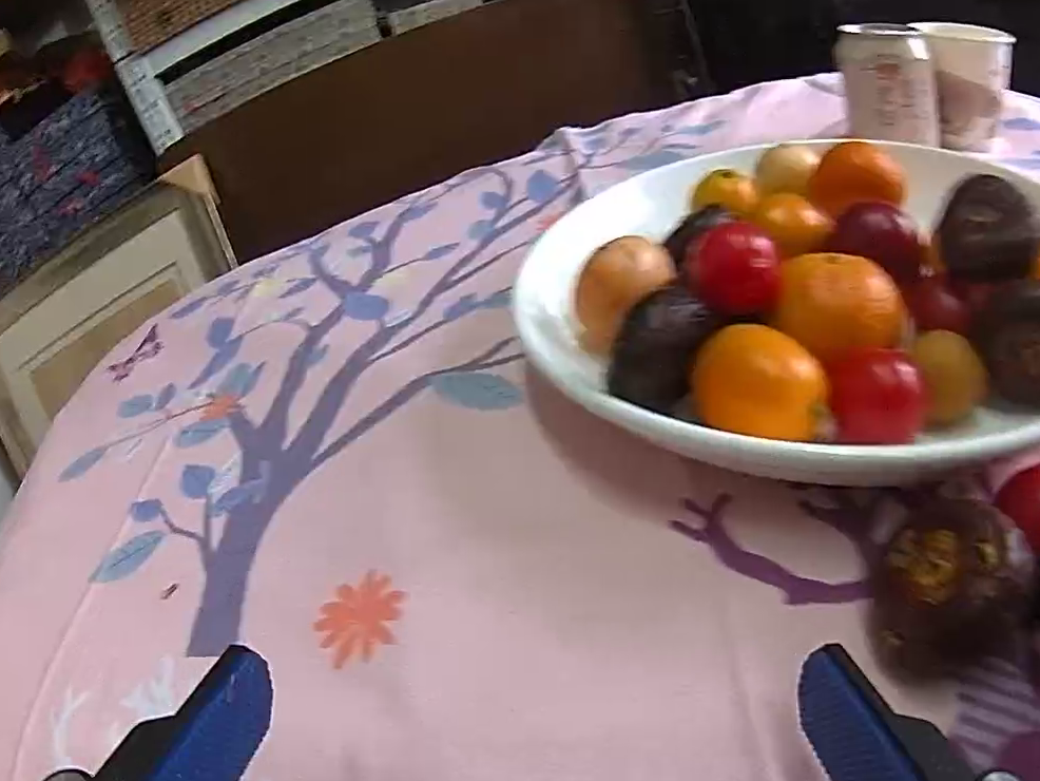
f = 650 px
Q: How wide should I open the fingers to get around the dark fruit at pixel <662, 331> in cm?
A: In reality, the dark fruit at pixel <662, 331> is 2.2 cm wide.
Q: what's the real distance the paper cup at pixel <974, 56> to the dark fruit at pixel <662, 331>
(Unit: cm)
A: The direct distance between the paper cup at pixel <974, 56> and the dark fruit at pixel <662, 331> works out to 34.4 cm.
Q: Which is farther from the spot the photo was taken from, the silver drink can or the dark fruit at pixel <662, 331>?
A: Checking the silver drink can against the dark fruit at pixel <662, 331>, the farther from the camera turns out to be the silver drink can.
